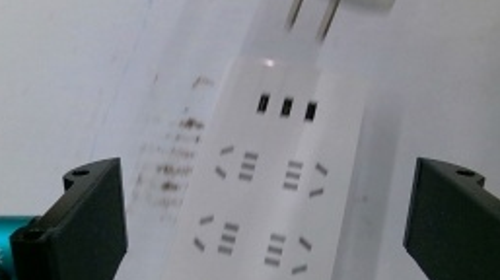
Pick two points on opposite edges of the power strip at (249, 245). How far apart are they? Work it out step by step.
Actual size ~ 8.3 cm
Opposite edges: (177, 233), (334, 261)
Size in the image = sqrt((334 - 177)**2 + (261 - 233)**2) = 159 px
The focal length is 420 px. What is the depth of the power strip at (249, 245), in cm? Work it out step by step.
Depth = focal length * actual size / size in the image = 420 * 8.3 / 159 = 21.9 cm
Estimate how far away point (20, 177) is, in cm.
28.8
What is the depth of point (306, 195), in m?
0.226
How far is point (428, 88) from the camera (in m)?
0.268
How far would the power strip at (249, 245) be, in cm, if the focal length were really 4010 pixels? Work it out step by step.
Depth = focal length * actual size / size in the image = 4010 * 8.3 / 159 = 209.3 cm
